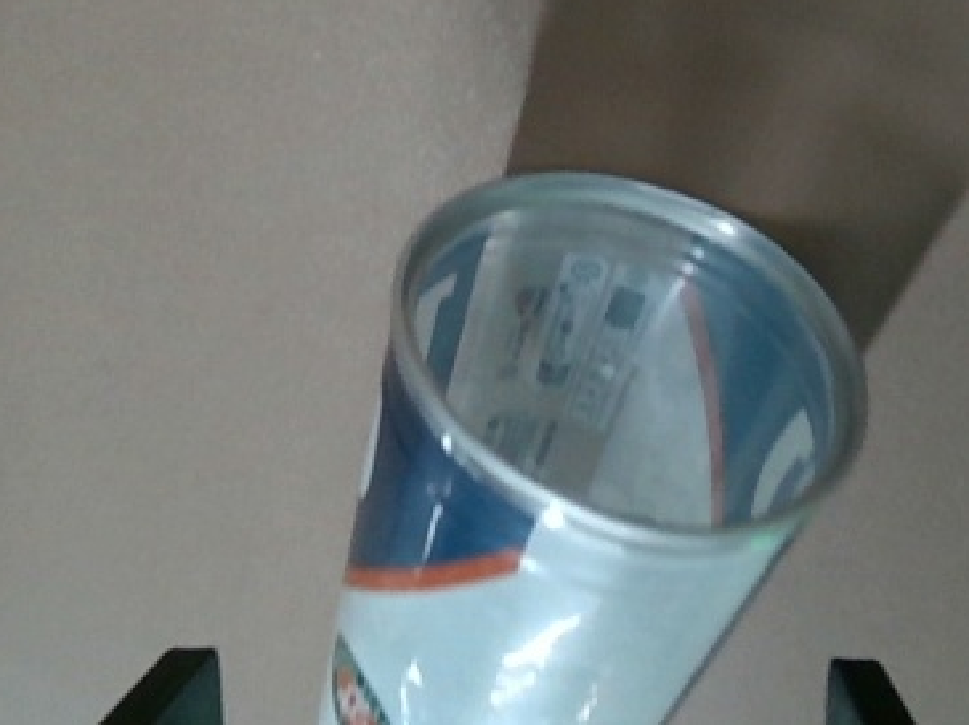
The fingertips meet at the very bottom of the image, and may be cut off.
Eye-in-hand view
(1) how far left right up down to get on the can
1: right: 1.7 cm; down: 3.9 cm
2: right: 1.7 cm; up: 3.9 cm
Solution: 2: right: 1.7 cm; up: 3.9 cm
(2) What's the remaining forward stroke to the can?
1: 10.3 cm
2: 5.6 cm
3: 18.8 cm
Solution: 2: 5.6 cm
